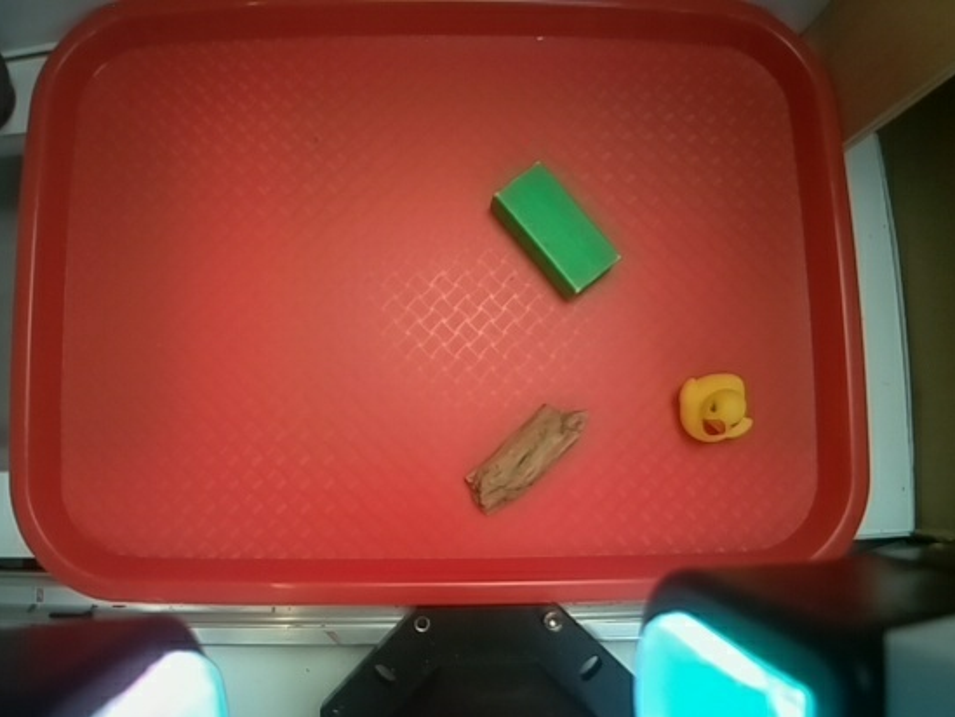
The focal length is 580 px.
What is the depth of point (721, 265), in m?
0.285
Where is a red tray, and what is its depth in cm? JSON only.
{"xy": [254, 315], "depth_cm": 27.2}
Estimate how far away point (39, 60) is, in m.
0.282
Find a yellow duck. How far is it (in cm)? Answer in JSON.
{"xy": [714, 409], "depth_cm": 26.5}
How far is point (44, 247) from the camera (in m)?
0.259
